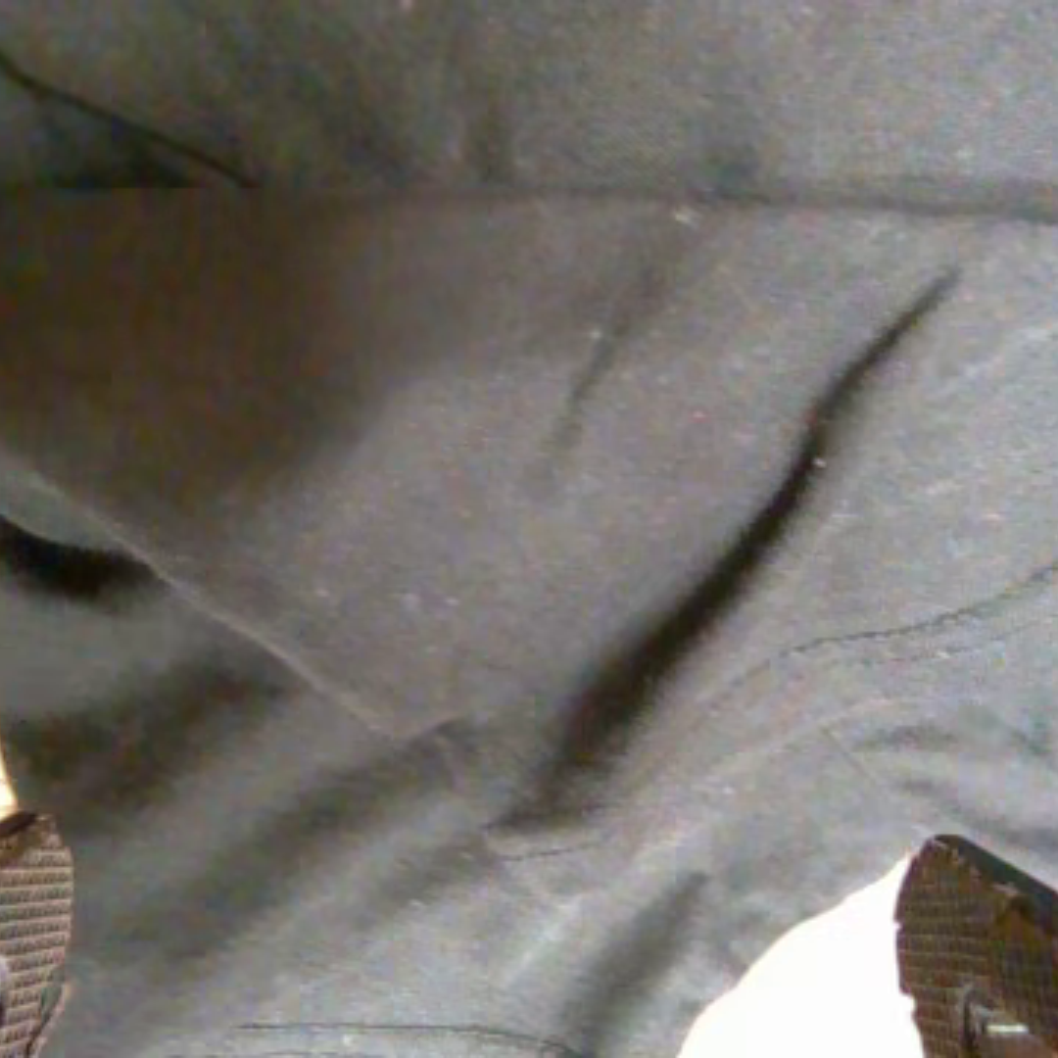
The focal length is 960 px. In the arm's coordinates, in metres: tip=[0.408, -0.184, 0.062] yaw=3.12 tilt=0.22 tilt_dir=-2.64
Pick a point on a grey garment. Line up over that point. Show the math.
Grey garment: at (674, 512)
Where the gripper would land: (420, 633)
Gap right in the picture ~ 0.038 m
Gap up in the picture ~ 0.019 m
Picture right, in the arm's axes = (cos(yaw), sin(yaw)) = (cos(3.12), sin(3.12)) = (-1.000, 0.022)
Picture up, in the arm's axes = (-sin(yaw), cos(yaw)) = (-0.022, -1.000)
Move = gap right * picture right + gap up * picture up = 0.038 * (-1.000, 0.022) + 0.019 * (-0.022, -1.000) = (-0.038, -0.018) m
Target = tip + move = (0.408, -0.184) + (-0.038, -0.018) = (0.370, -0.202) m
Distance to move = sqrt((-0.038)**2 + (-0.018)**2) = 0.042 m
Already lined up (within 0.02 m)? 0.042 >= 0.02, so no
